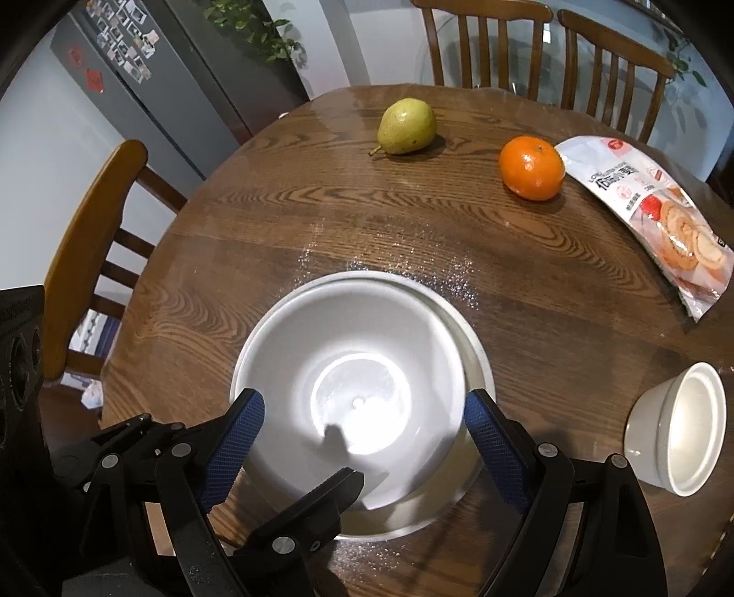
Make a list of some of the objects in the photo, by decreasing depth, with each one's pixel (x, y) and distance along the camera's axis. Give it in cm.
1. green pear: [409, 125]; 21.6 cm
2. orange fruit: [531, 167]; 17.2 cm
3. white plate: [447, 484]; 10.6 cm

